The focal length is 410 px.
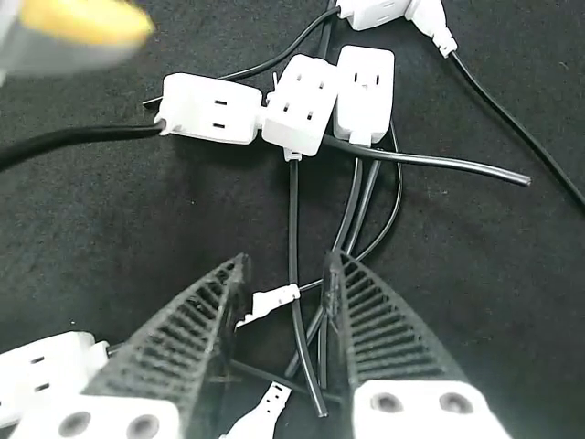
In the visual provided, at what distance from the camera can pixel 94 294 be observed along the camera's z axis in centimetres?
20.7

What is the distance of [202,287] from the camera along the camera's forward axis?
4.47 inches

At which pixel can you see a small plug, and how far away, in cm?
[266,305], 19.5 cm

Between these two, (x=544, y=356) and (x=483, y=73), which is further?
(x=483, y=73)

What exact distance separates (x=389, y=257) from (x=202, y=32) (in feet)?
0.563

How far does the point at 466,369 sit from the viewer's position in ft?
0.661

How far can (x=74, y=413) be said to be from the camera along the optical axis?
0.240 ft

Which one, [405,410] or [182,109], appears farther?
[182,109]

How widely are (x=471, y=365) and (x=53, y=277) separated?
0.210m

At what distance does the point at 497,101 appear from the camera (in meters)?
0.243

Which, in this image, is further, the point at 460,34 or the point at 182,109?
the point at 460,34

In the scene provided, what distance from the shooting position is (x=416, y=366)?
88 mm

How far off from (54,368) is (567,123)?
29.3cm

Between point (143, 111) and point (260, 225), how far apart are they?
9.4 centimetres

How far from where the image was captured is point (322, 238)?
0.218 metres

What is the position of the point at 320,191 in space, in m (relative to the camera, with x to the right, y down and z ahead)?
(0.018, -0.012, 0.225)

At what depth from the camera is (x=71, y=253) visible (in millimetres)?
213

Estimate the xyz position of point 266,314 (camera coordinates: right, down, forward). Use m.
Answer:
(-0.010, 0.050, 0.206)

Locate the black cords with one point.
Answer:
[294, 220]
